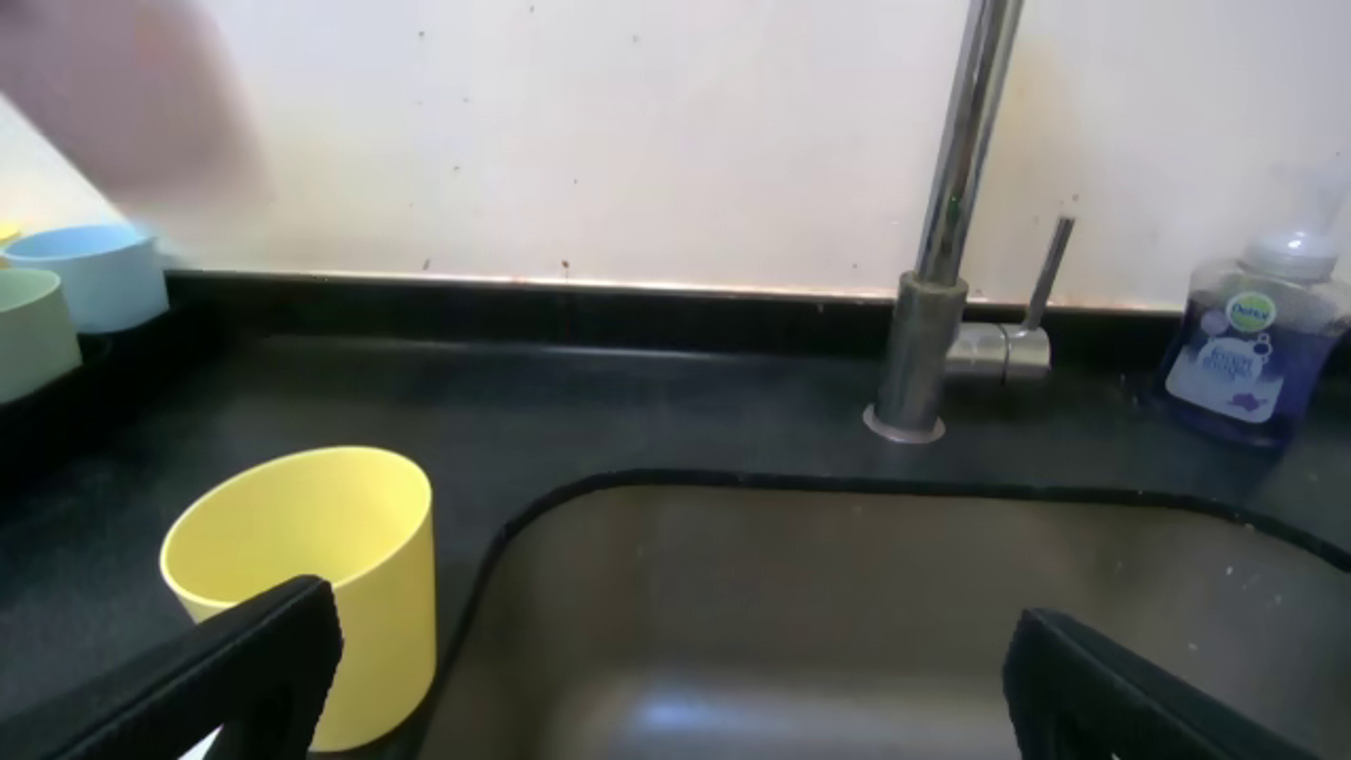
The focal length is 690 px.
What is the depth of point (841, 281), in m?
0.481
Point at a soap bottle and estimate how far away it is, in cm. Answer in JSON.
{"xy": [1269, 305], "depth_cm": 39.2}
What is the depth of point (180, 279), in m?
0.474
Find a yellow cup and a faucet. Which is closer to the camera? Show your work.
Yellow cup: pixel (321, 514), depth: about 25.7 cm
Faucet: pixel (940, 349), depth: about 37.9 cm
Comparison: 25.7 < 37.9
Closer: yellow cup
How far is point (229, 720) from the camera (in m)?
0.074
